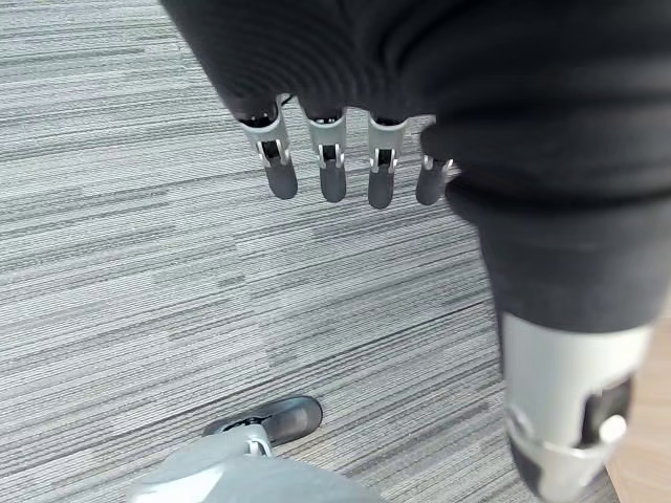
Q1. Of the two, pixel <159, 147> and pixel <204, 413>, which one is farther back?
A: pixel <204, 413>
B: pixel <159, 147>
A1. B

Q2. How far is pixel <122, 57> from where the picture was taken?
A: 589 millimetres
B: 397 millimetres
C: 267 millimetres
D: 874 millimetres
A2. A

Q3. Quick one: depth of pixel <442, 344>?
A: 601 millimetres
B: 1237 millimetres
A3. A

